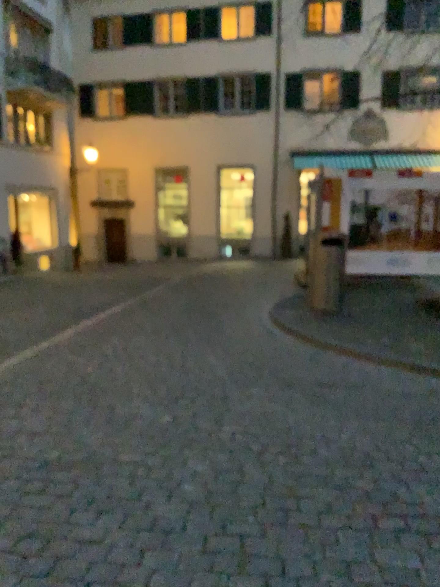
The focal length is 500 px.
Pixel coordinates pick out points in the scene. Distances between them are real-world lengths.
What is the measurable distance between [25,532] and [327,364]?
127 inches

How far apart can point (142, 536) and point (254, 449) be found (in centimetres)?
104

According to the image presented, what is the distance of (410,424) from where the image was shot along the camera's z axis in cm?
348

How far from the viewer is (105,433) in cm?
331

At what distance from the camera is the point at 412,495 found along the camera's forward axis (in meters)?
2.57

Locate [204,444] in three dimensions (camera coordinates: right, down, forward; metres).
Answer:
(-0.10, 1.00, 3.15)

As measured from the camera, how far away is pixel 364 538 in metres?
2.22

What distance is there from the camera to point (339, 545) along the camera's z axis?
2172mm

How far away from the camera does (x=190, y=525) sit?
7.58ft

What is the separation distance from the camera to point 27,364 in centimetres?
492

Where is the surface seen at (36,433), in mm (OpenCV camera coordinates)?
(-1218, 977, 3324)

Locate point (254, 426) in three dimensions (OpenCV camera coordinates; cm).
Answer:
(24, 96, 344)

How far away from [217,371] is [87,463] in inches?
74.6

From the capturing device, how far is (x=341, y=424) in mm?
3475

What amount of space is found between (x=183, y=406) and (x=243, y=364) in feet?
3.72

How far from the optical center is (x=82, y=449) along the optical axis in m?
3.08

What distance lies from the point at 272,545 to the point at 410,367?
3001mm
